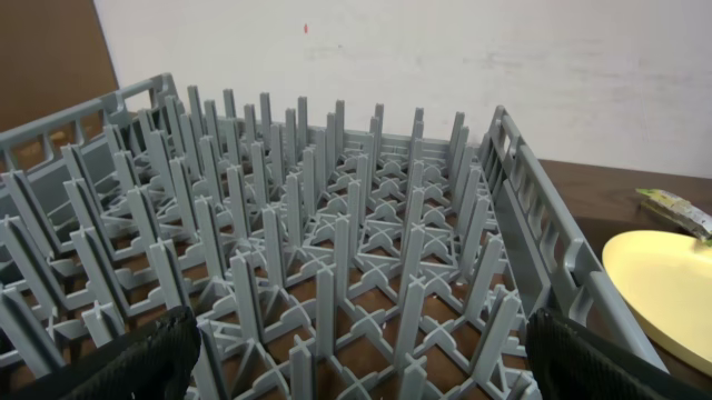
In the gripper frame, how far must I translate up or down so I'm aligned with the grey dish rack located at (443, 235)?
Down 12.8 centimeters
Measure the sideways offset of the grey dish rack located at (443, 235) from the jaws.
Right 8.9 centimeters
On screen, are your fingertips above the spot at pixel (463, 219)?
No
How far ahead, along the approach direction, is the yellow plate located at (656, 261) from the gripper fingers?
23.3 centimeters
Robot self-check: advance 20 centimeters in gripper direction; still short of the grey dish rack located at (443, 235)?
Yes
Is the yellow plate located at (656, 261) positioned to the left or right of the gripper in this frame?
Right
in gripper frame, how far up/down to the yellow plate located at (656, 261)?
Down 14.6 centimeters
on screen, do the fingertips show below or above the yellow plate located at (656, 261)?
Below
